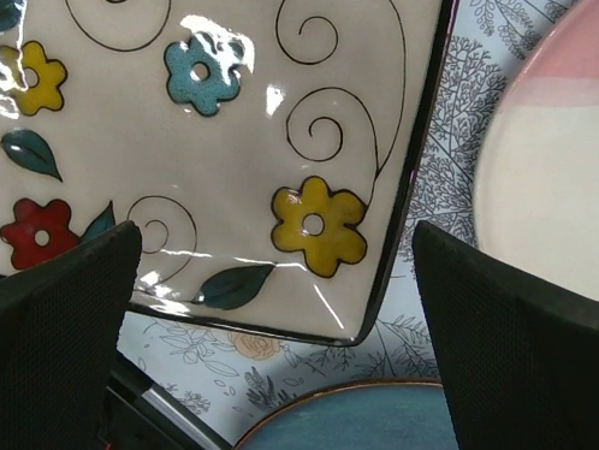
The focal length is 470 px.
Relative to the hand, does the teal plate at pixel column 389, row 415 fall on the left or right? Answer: Right
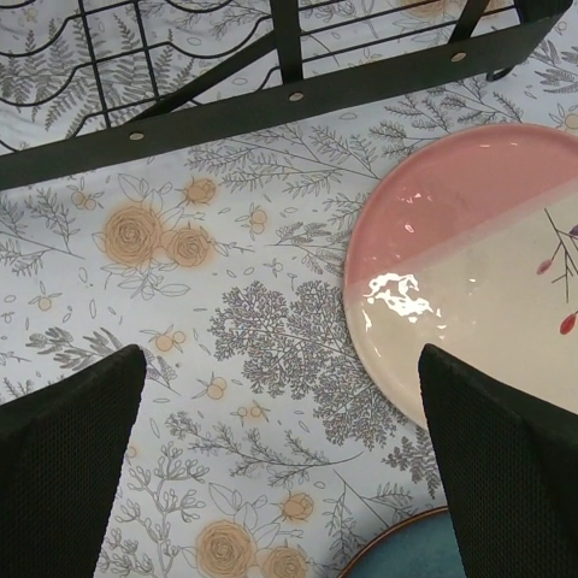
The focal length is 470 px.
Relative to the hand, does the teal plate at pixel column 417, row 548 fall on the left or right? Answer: Right
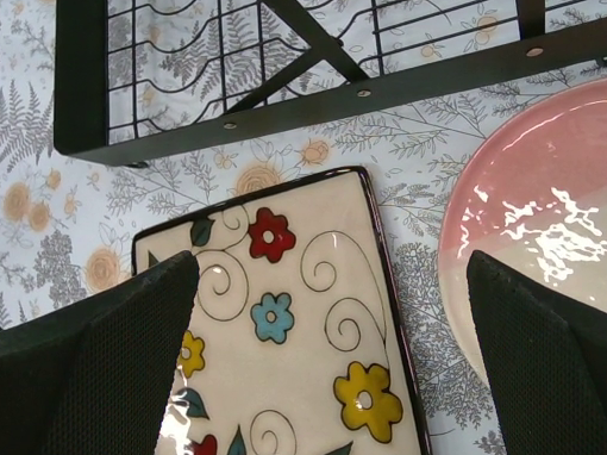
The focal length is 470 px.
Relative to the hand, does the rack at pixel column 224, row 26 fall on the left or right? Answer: Left
